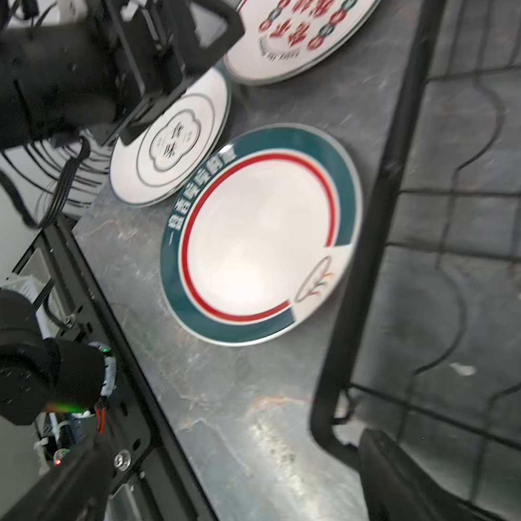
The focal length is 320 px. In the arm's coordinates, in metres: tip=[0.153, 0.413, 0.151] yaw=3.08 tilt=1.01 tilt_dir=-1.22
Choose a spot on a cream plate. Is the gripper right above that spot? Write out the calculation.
Cream plate: pixel (302, 18)
Spot straight below the gripper: (357, 435)
Error right in the picture ≈ -0.002 m
Error up in the picture ≈ 0.410 m
Picture right, in the arm's axes = (cos(yaw), sin(yaw)) = (cos(3.08), sin(3.08)) = (-0.998, 0.062)
Picture up, in the arm's axes = (-sin(yaw), cos(yaw)) = (-0.062, -0.998)
Move = error right × picture right + error up × picture up = -0.002 × (-0.998, 0.062) + 0.410 × (-0.062, -0.998) = (-0.023, -0.409) m
Goal = tip + move = (0.153, 0.413) + (-0.023, -0.409) = (0.130, 0.004) m
Distance to move = √((-0.023)² + (-0.409)²) = 0.410 m
Lined up (within 0.02 m)? 0.410 ≥ 0.02, so no
